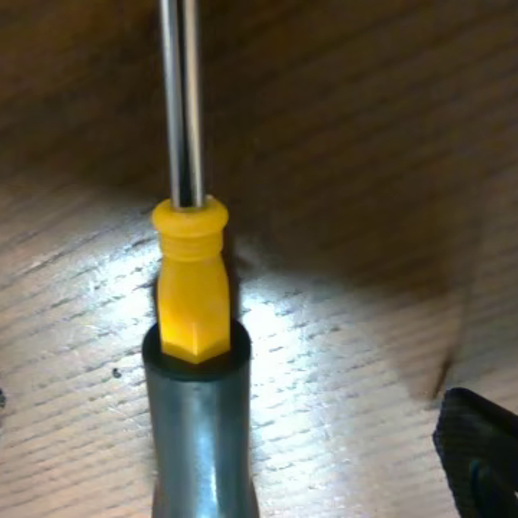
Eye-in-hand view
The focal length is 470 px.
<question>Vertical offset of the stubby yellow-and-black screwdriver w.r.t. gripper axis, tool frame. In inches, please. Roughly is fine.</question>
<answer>up 1</answer>
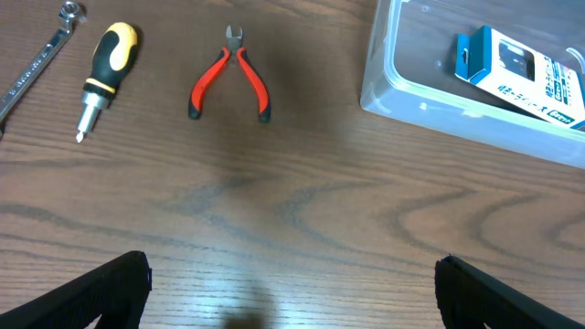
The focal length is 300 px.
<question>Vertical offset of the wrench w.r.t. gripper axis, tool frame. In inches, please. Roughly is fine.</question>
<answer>up 3</answer>
